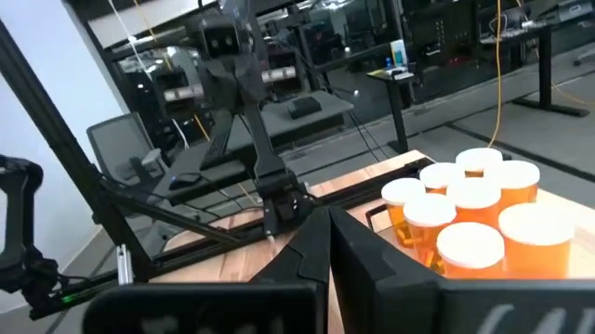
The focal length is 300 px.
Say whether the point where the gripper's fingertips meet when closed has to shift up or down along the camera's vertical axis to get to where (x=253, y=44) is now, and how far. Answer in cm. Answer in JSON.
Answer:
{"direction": "up", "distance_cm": 18.2}

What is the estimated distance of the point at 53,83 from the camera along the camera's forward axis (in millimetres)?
2590

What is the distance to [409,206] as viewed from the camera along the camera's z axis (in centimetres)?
28.8

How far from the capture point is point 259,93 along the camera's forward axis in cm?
38.5

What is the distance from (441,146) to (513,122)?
661 millimetres

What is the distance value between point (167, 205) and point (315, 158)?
93.34 inches

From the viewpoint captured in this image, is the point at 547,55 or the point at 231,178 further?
the point at 547,55

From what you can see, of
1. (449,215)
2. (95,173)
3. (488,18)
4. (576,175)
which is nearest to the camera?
(449,215)

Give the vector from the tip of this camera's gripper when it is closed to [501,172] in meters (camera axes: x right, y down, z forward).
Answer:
(0.182, -0.014, 0.184)

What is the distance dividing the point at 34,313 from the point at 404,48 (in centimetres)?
259.3

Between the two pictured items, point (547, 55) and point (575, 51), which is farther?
point (575, 51)

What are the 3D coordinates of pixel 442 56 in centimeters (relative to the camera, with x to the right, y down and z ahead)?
(99.4, -79.4, 214.7)

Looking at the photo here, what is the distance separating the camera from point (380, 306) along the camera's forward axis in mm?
56

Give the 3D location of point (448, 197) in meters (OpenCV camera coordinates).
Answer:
(0.136, 0.028, 0.282)

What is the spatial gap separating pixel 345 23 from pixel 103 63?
8.604 ft

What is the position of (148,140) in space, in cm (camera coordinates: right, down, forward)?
(-134.5, -23.0, 260.5)

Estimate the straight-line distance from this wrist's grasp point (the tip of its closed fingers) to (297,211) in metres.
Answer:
0.606

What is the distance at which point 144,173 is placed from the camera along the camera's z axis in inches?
97.59

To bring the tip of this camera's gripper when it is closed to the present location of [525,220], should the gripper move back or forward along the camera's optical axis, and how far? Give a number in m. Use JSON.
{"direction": "forward", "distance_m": 0.116}

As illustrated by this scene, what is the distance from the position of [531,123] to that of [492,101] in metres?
0.759

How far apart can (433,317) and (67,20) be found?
386.7 centimetres

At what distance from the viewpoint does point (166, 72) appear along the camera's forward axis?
0.361 meters

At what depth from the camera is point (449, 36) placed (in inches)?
82.86

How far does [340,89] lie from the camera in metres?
3.550

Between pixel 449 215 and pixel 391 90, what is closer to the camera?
pixel 449 215

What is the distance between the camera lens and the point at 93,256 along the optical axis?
267.6 centimetres

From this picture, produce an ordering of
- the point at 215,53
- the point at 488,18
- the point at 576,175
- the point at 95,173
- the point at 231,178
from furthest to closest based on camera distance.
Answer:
the point at 488,18, the point at 576,175, the point at 231,178, the point at 95,173, the point at 215,53
